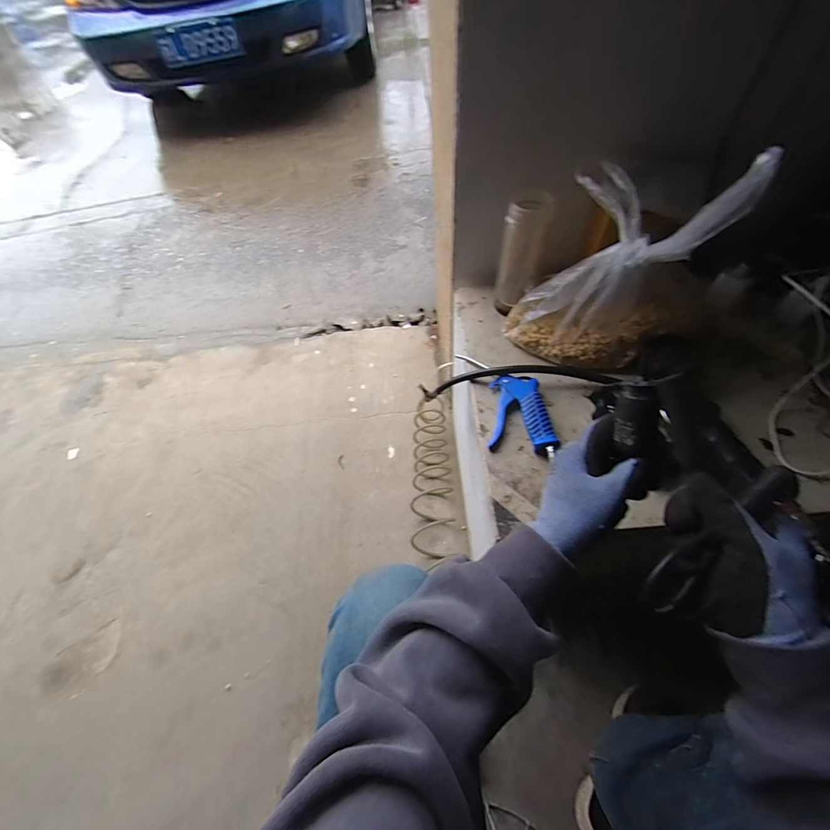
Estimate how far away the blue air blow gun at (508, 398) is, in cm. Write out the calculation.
Endpoints: (455, 355), (549, 459)
Real size ≈ 20.2 cm
Apparent size = √((549 - 455)² + (459 - 355)²) = 140 px
Focal length ≈ 380 px
Distance = focal length × real size / apparent size = 380 × 20.2 / 140 = 54.8 cm
